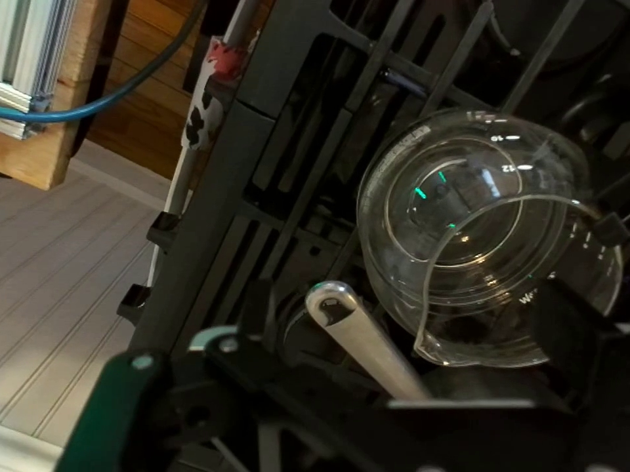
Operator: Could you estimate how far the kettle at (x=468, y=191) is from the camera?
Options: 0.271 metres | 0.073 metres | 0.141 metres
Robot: 0.271 metres
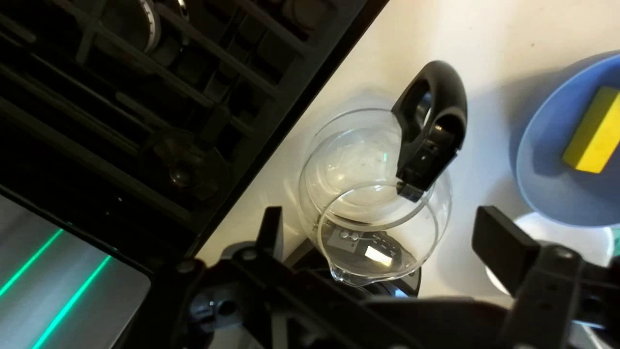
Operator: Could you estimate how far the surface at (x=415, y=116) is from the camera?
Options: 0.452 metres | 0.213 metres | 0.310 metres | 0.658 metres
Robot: 0.310 metres
